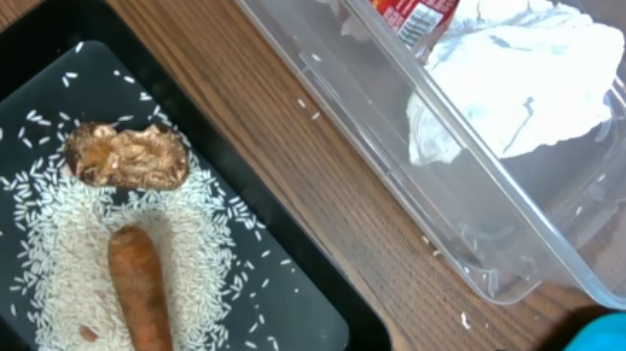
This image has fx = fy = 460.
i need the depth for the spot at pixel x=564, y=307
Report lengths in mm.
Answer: 331 millimetres.
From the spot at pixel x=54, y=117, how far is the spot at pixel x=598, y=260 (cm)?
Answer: 37.2 centimetres.
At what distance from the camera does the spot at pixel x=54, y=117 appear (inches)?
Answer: 10.1 inches.
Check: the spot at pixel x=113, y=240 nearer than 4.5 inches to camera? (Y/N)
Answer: N.
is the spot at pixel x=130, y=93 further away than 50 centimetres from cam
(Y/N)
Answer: N.
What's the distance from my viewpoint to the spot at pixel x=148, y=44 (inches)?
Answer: 11.0 inches.
